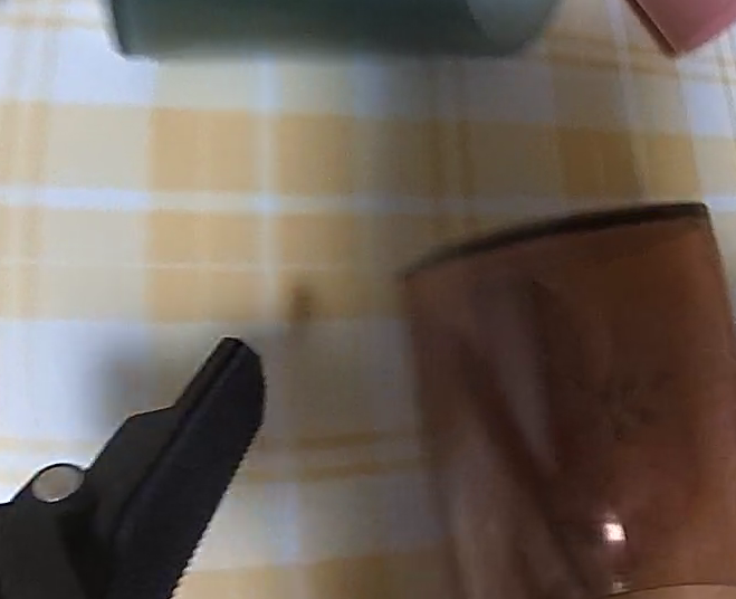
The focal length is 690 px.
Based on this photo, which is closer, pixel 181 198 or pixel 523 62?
pixel 181 198

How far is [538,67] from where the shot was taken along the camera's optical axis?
176 mm

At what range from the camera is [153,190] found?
0.15 m

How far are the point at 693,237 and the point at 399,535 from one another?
92 millimetres

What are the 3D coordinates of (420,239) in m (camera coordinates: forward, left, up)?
(0.162, -0.012, 0.014)

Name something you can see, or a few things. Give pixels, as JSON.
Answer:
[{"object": "clear brown cup", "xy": [594, 449]}]

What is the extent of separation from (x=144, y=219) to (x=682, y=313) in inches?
4.37

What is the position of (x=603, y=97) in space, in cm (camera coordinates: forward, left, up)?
(17.9, -6.6, 5.6)

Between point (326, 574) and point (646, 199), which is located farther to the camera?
point (646, 199)

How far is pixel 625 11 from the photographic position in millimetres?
186

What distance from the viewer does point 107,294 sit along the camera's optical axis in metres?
0.14

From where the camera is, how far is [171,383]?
14.4cm

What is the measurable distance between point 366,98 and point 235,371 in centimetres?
8.4

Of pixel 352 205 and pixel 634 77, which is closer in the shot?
pixel 352 205

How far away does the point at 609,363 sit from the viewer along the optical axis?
10.6 cm

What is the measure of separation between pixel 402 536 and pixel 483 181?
8.8 centimetres

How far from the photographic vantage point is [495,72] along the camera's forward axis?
0.563ft

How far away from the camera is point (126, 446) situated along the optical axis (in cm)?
8.9
